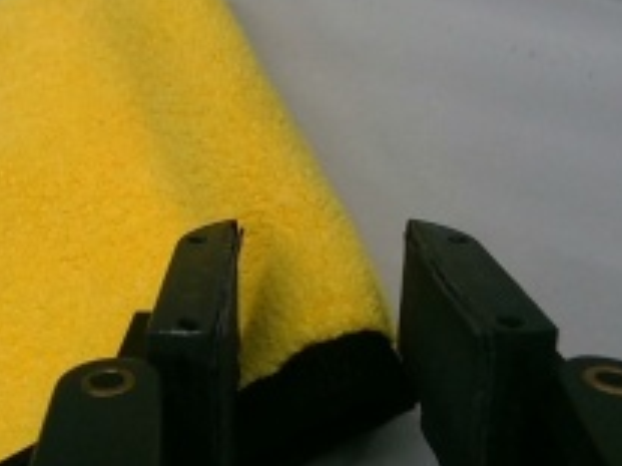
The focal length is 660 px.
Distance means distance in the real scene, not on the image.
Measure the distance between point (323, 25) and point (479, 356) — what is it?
0.430ft

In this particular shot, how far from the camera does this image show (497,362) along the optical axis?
7.3 centimetres

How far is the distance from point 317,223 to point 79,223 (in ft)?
0.19

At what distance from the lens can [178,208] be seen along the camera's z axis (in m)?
0.14

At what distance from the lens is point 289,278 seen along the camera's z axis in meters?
0.12

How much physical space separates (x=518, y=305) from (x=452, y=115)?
9.2 centimetres

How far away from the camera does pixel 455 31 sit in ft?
0.58

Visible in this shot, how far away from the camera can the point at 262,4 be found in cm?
19.0

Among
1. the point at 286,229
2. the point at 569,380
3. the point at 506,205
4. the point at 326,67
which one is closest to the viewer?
the point at 569,380

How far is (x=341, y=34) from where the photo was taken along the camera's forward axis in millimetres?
180

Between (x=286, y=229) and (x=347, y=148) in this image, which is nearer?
(x=286, y=229)

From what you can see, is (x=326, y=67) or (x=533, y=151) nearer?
(x=533, y=151)

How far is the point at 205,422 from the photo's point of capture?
74 mm

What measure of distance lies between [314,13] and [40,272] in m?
0.10

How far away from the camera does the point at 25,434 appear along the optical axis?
0.363ft

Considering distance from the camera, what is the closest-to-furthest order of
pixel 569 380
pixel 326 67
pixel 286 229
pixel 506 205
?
pixel 569 380 → pixel 286 229 → pixel 506 205 → pixel 326 67

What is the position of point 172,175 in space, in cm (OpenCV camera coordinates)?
(-3.1, -1.3, 14.4)

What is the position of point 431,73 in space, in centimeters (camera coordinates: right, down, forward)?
(3.0, -4.1, 16.9)

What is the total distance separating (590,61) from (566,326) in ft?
0.24

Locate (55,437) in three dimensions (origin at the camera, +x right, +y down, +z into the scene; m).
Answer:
(-0.024, 0.019, 0.058)

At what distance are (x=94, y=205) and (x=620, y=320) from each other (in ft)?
0.37

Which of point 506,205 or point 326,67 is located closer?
point 506,205

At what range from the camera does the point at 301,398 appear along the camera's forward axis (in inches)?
3.88
